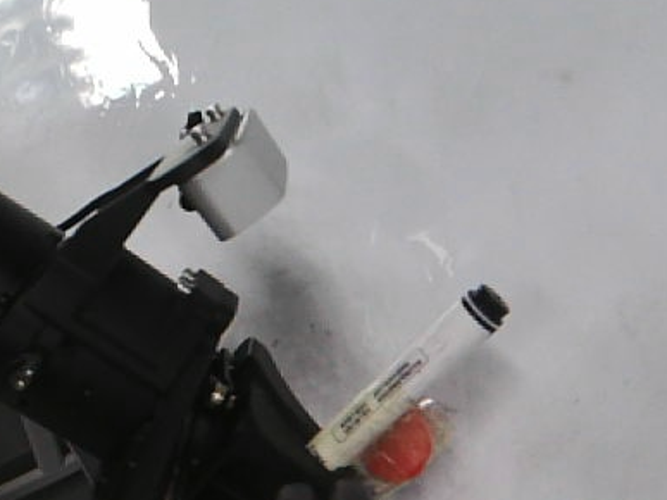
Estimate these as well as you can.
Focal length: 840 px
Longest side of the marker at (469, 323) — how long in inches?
3.2in.

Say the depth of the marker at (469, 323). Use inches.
10.4in.

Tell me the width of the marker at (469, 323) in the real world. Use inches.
0.6in.

